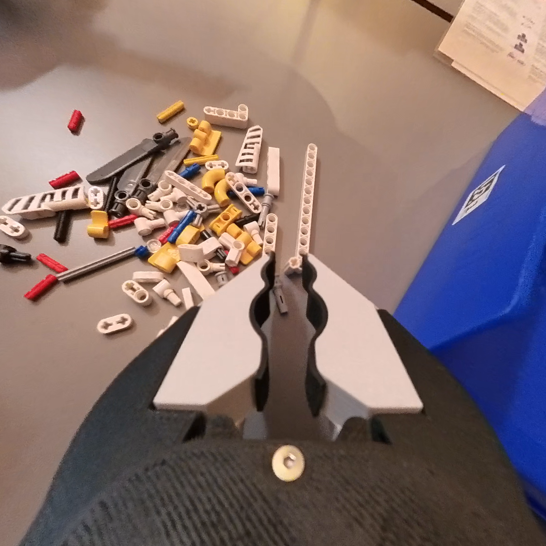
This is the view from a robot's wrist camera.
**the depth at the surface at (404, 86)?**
257 mm.

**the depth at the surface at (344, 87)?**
242 mm.

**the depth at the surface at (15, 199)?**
155 mm.

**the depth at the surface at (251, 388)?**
69 mm.

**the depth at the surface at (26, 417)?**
128 mm.

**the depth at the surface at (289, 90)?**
229 mm.

